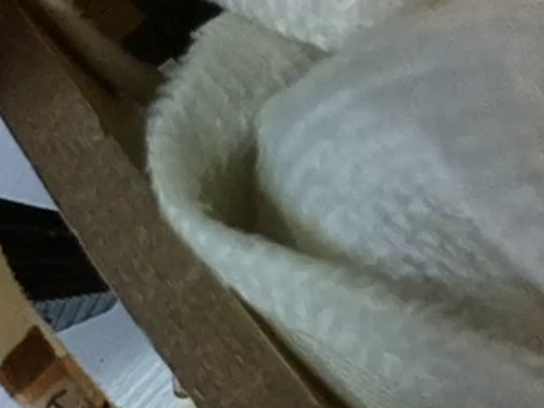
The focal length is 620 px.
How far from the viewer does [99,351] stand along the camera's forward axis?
16.4 cm

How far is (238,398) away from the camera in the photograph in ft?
0.18

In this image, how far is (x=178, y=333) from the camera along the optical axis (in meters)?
0.06

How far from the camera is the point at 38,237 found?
3.96 inches

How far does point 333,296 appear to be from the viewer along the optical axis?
5.1 cm

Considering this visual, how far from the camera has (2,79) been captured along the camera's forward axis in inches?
2.78

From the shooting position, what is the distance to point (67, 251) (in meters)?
0.11

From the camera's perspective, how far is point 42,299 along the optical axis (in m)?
0.10

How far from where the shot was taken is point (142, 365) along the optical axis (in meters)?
0.16
